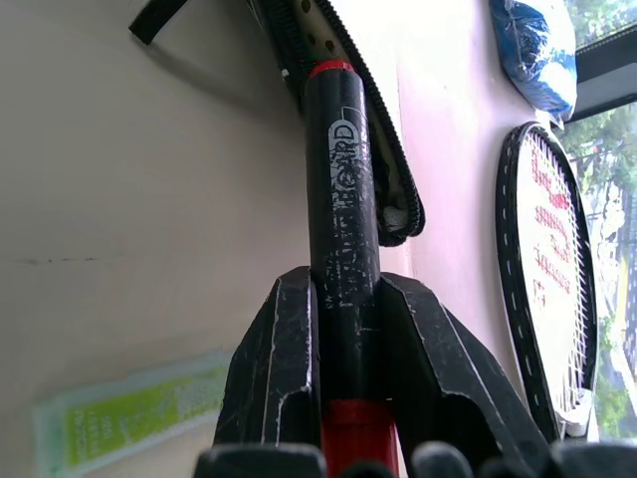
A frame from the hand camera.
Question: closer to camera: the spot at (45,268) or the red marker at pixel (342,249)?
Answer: the red marker at pixel (342,249)

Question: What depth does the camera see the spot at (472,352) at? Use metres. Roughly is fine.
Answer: 0.06 metres

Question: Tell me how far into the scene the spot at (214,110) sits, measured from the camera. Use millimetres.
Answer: 176 millimetres

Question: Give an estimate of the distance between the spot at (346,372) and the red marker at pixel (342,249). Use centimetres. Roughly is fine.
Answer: 3 centimetres

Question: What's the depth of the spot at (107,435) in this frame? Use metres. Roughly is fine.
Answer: 0.12 metres

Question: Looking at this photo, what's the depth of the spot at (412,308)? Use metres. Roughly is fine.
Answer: 0.07 metres

